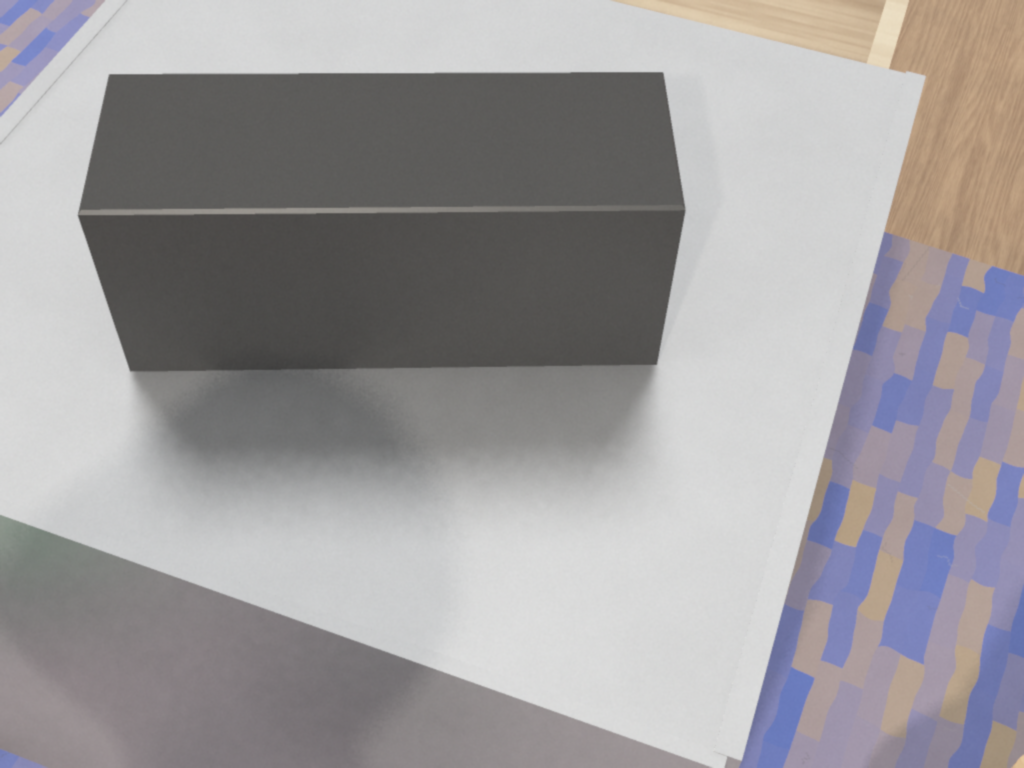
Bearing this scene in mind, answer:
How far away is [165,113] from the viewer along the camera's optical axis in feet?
1.056

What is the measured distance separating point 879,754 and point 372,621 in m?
0.282

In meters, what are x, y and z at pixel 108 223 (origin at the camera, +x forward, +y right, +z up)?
(0.304, -0.093, 0.037)

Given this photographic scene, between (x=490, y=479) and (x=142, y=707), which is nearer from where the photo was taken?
(x=490, y=479)

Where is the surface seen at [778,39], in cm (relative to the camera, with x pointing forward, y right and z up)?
(59.6, 12.0, 15.5)

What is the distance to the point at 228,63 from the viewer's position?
0.425m

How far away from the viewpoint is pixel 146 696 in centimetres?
39.1

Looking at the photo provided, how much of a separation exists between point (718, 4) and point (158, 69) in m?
0.290

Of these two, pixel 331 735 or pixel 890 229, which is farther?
pixel 890 229

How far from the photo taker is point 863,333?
638 mm

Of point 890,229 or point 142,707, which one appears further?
point 890,229

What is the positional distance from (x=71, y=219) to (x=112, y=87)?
0.221 ft

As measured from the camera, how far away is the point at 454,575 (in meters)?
0.316

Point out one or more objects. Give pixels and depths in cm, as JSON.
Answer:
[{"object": "block", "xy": [384, 219], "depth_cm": 30.7}]

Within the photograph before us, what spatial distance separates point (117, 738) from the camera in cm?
43.6

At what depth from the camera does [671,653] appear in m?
0.305

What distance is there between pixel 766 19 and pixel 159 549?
0.406 metres

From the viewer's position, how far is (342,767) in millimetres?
378
